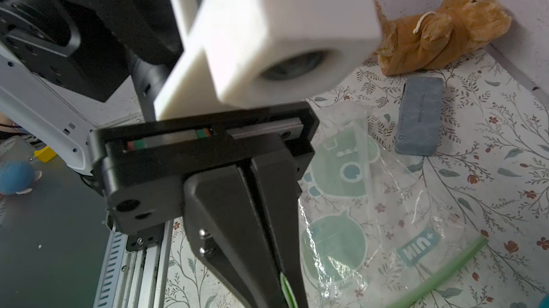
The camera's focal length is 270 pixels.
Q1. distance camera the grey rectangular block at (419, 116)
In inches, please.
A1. I'd estimate 18.7 in.

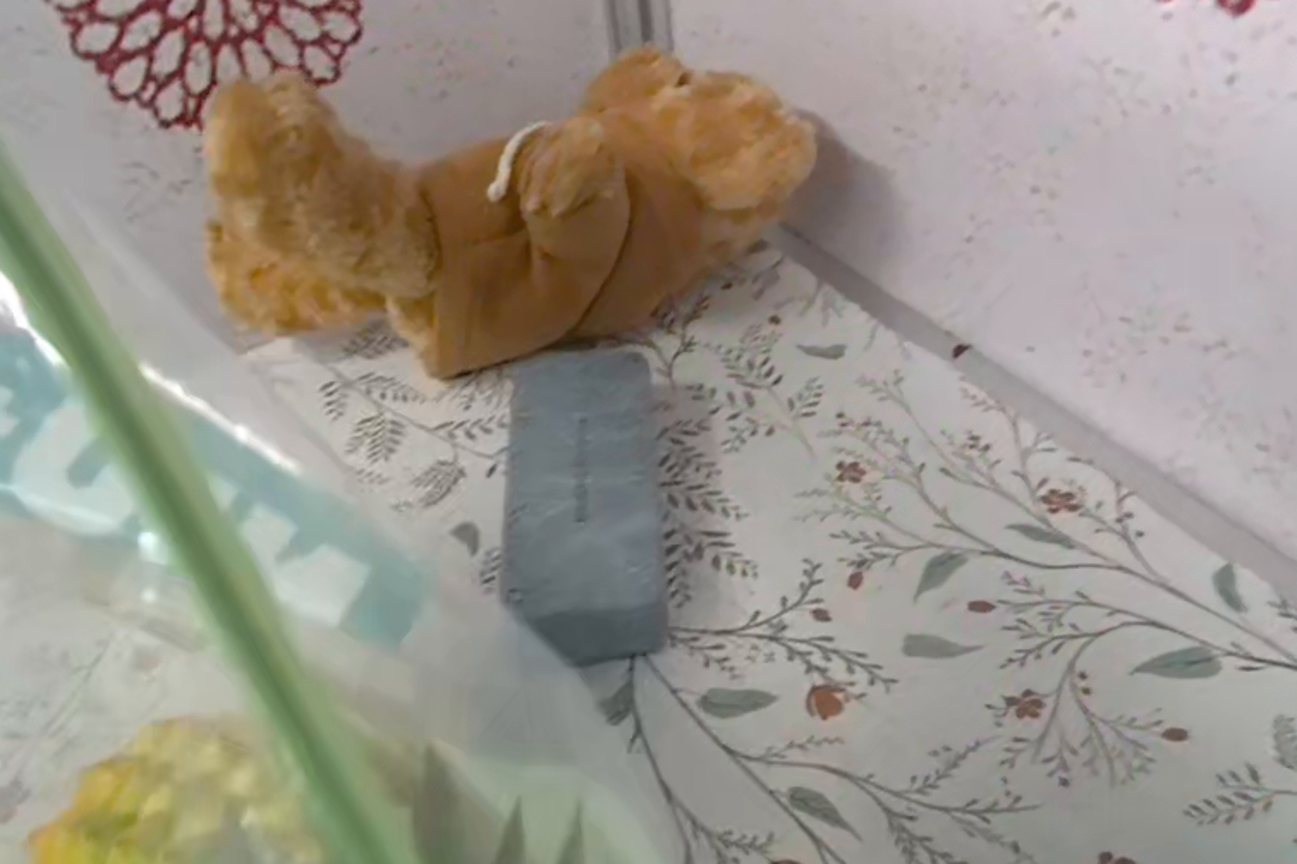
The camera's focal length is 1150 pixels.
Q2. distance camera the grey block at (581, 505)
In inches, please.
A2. I'd estimate 19.2 in.

